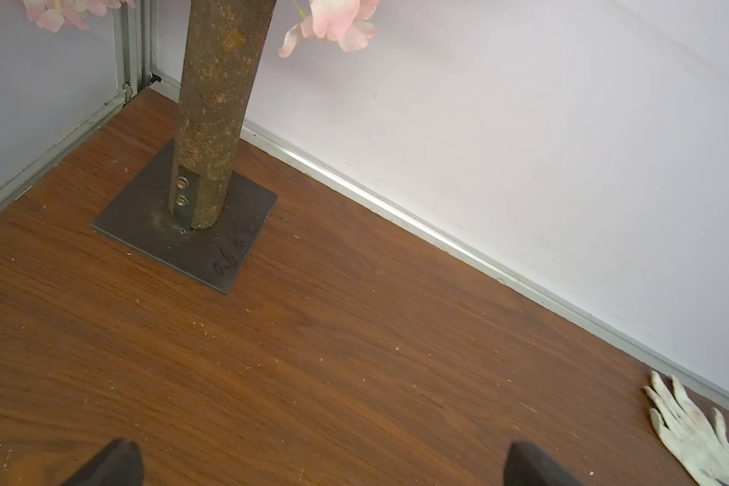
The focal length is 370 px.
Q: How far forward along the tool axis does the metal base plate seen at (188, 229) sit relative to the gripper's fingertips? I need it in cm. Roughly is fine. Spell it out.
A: Twenty-nine centimetres
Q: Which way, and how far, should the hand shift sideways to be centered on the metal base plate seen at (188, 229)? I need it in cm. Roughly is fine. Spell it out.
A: Left: fourteen centimetres
